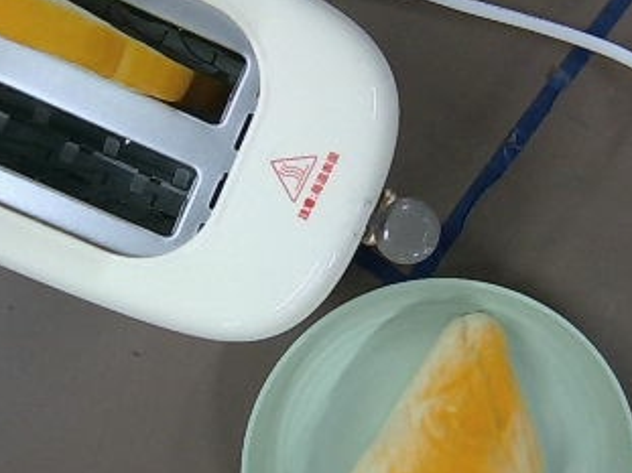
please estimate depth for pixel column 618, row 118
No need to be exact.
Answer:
48 cm
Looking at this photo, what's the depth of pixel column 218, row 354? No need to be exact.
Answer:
48 cm
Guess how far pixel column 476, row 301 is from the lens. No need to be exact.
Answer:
47 cm
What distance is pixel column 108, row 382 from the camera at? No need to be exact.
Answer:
49 cm
